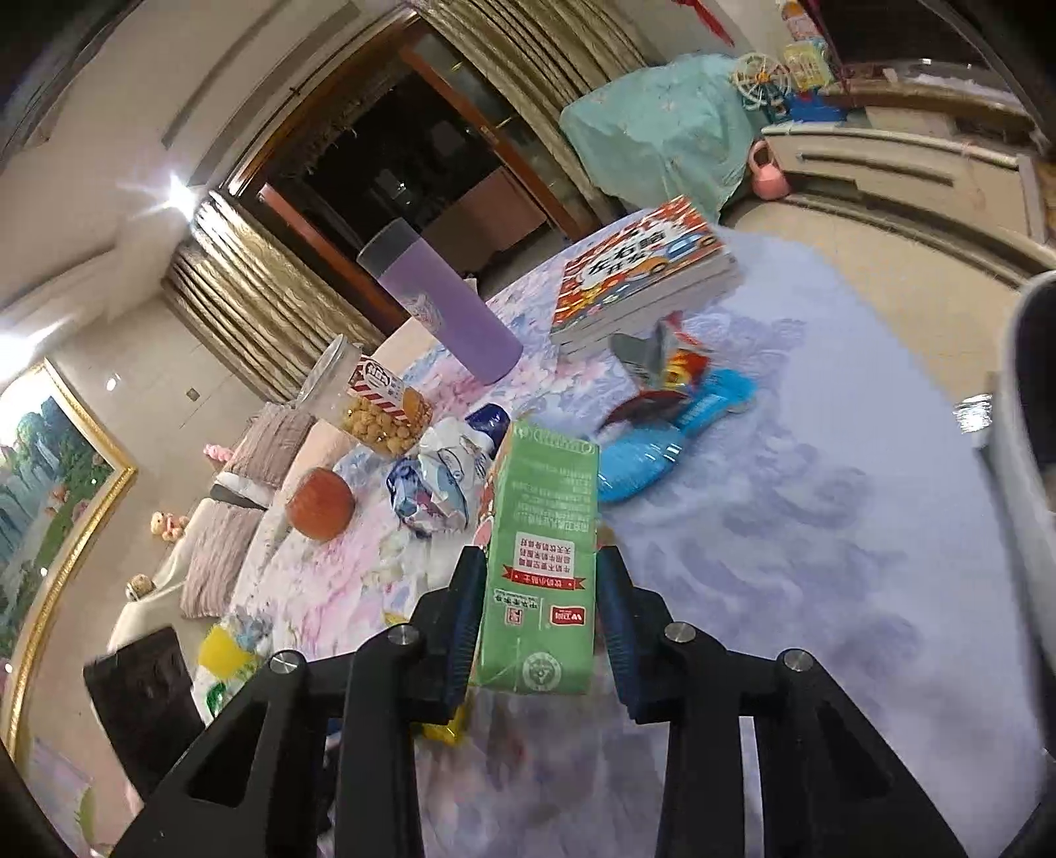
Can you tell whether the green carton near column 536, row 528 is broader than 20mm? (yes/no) yes
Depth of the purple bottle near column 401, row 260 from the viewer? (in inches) 13.3in
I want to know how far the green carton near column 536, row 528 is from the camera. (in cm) 11.4cm
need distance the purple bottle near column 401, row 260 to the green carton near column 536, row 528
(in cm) 32.9cm
